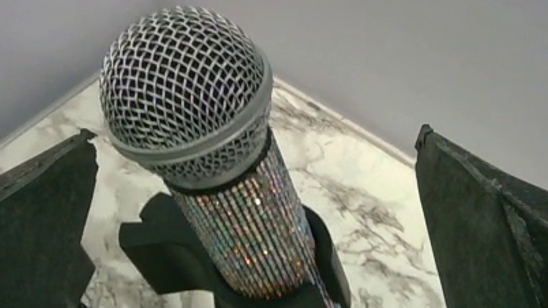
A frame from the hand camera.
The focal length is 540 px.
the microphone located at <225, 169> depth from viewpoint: 15 cm
